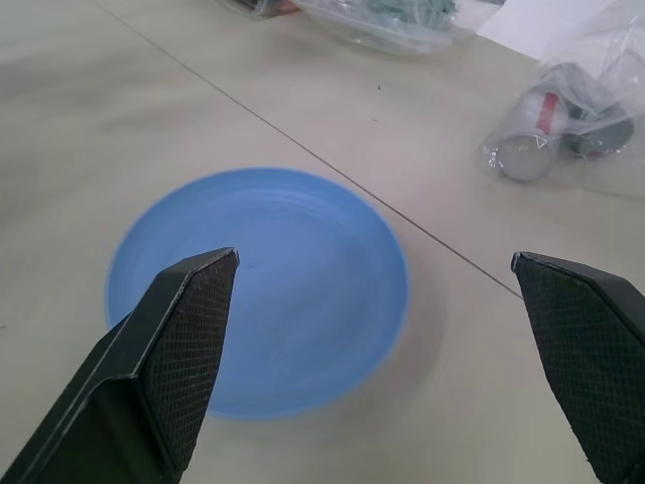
how far is the spot at pixel x=581, y=149 from the spot at pixel x=275, y=379 in real life
1: 24.7 centimetres
2: 37.1 centimetres
2
Please report the distance between the lens and the spot at pixel x=429, y=323.
1: 7.3 centimetres
2: 52.7 centimetres
3: 14.1 centimetres
4: 27.3 centimetres
4
What's the camera's distance to the spot at pixel x=243, y=217?
1: 13.0 centimetres
2: 31.7 centimetres
3: 20.3 centimetres
2
Distance from the spot at pixel x=563, y=165 to the spot at pixel x=243, y=217?
1: 49.5 centimetres
2: 14.1 centimetres
3: 21.4 centimetres
4: 32.6 centimetres
4
